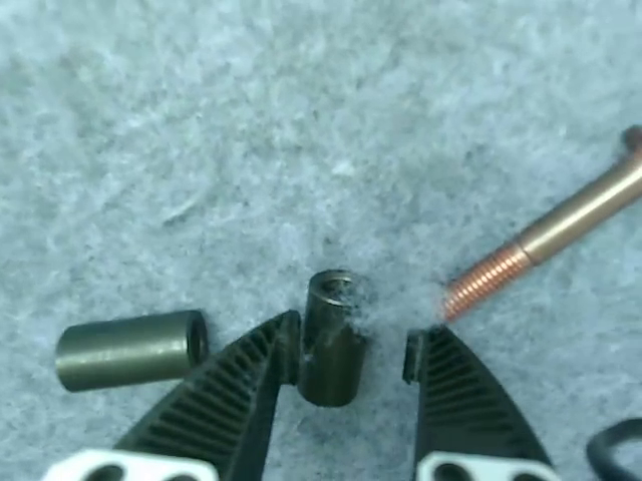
The camera depth at point (217, 305) is 12.6 cm.
The sleeve at (331, 332) appears at a camera distance of 11.0 cm.
Of point (559, 438) and point (215, 81), the one nearer the lens is point (215, 81).
From the lens, point (217, 149) is about 10.7 cm away.
